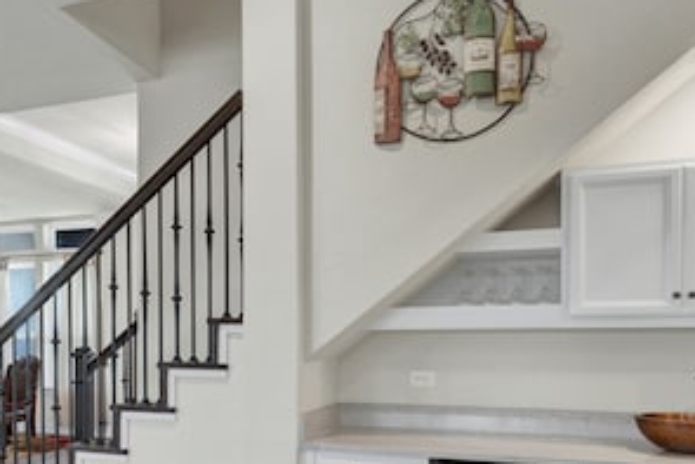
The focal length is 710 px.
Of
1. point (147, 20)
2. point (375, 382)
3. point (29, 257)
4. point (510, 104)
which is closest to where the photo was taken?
point (510, 104)

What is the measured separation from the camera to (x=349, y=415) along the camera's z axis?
10.3ft

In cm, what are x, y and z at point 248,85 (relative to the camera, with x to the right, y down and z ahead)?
(-41, -58, 295)

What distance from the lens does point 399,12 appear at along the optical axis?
9.47ft

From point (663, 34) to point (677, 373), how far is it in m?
1.28

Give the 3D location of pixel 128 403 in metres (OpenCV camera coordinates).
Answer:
(-1.01, 0.79, 3.09)

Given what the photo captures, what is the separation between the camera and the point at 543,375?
119 inches

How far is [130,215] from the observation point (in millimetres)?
3177

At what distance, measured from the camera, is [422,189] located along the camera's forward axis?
2.75 metres

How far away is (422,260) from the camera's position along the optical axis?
2722 mm

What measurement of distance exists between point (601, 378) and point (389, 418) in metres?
0.90

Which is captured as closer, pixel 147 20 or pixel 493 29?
pixel 493 29

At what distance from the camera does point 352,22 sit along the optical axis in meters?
2.95

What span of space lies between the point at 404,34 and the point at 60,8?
1781mm

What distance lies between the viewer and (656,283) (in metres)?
2.66

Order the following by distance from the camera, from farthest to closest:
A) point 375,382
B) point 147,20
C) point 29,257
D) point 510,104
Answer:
point 29,257 → point 147,20 → point 375,382 → point 510,104

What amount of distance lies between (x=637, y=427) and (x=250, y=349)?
1520 millimetres

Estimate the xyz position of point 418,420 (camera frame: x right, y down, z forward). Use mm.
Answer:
(305, 841, 3077)

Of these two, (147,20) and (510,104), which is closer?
(510,104)

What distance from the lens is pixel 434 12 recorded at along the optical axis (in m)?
2.84

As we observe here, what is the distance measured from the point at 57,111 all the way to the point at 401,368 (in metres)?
3.86

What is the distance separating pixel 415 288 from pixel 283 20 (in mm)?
1210
